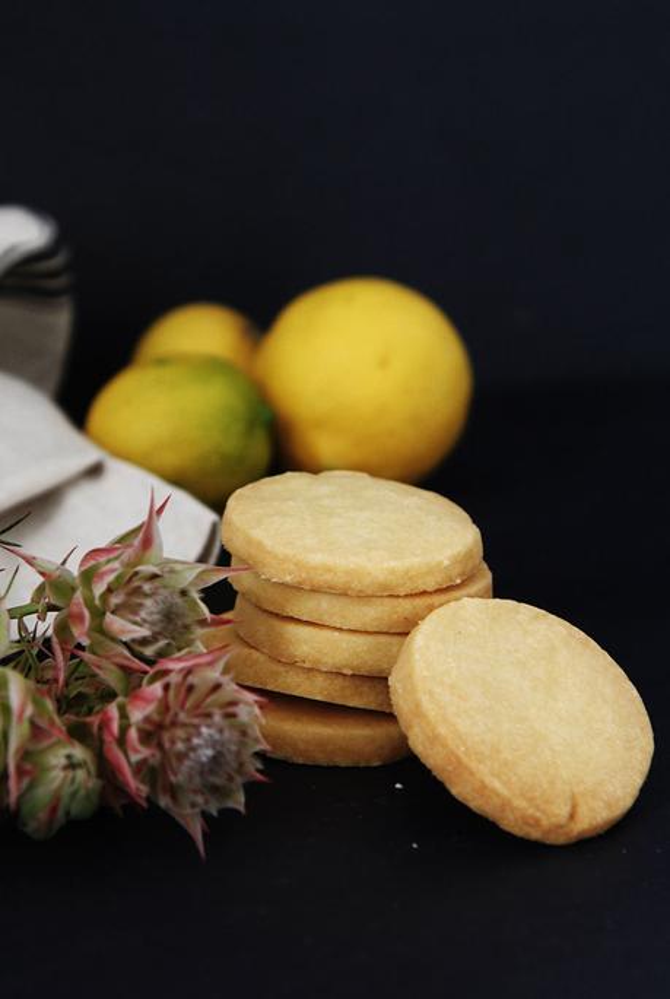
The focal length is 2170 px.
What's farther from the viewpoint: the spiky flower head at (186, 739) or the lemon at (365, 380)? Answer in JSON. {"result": "lemon"}
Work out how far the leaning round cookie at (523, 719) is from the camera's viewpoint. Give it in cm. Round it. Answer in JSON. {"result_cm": 49}
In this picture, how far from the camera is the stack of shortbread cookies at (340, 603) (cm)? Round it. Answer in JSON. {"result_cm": 52}
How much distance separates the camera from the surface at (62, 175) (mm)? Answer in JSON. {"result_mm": 889}
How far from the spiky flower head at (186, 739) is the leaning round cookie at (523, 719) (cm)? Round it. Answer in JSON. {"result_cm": 8}
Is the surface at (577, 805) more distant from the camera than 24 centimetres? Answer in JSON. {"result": true}
